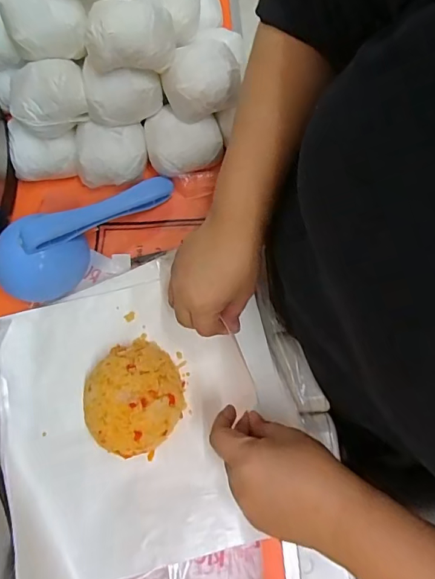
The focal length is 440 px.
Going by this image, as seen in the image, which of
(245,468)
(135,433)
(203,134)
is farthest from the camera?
(203,134)

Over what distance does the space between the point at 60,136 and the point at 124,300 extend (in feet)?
0.622

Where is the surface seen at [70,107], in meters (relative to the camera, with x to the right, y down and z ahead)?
(-0.152, -0.190, 0.421)

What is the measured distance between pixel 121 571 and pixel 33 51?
1.593 ft

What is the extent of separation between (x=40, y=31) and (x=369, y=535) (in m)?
0.487

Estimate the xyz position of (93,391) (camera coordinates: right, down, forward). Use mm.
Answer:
(-115, 87, 419)

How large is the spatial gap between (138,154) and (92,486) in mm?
327

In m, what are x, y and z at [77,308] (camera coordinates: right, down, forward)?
(-0.149, 0.014, 0.468)

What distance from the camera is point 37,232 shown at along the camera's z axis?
0.415 meters

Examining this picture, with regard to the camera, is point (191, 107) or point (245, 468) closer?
point (245, 468)

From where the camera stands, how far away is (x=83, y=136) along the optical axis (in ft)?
1.462

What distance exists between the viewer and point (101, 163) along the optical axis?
45.3 centimetres

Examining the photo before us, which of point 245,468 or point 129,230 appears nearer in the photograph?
point 245,468

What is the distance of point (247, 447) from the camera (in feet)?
1.154

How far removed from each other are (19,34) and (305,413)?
1.535 feet

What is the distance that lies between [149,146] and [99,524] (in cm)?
36.2

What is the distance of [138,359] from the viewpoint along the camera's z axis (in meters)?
0.427

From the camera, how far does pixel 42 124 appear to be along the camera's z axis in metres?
0.423

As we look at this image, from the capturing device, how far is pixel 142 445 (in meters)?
0.420

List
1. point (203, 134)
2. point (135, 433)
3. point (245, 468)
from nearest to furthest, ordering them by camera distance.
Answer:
point (245, 468) < point (135, 433) < point (203, 134)

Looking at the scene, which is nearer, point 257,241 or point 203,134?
point 257,241

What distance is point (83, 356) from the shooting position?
1.526 ft

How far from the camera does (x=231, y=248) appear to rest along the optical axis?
366mm
